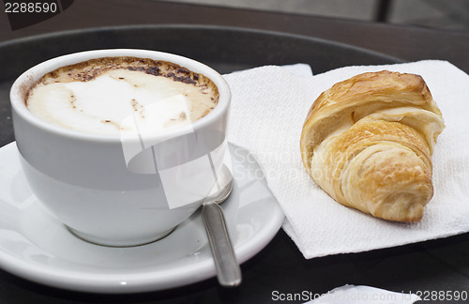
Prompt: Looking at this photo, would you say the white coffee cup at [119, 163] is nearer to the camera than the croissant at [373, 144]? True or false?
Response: True

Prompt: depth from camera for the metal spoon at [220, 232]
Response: 39.9 cm

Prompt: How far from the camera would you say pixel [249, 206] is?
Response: 43.2 cm

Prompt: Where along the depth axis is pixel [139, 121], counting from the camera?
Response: 39.0 cm

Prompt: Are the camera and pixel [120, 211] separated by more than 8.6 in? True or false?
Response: True

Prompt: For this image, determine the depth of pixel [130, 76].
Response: 43.4 cm

